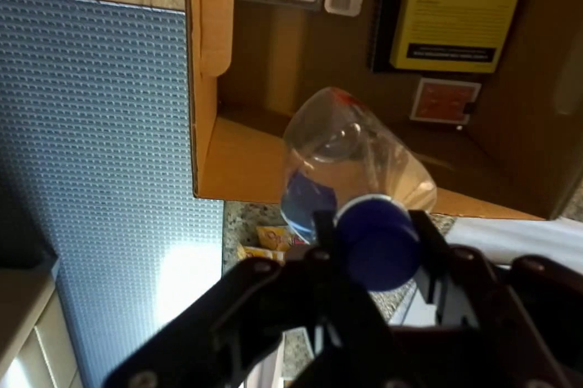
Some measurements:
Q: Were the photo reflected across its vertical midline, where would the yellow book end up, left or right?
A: Left
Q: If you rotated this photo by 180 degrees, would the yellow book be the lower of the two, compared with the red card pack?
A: Yes
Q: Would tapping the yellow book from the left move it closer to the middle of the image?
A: No
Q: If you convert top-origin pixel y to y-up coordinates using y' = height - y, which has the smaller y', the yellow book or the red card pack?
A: The red card pack
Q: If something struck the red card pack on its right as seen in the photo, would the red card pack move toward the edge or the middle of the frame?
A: The middle
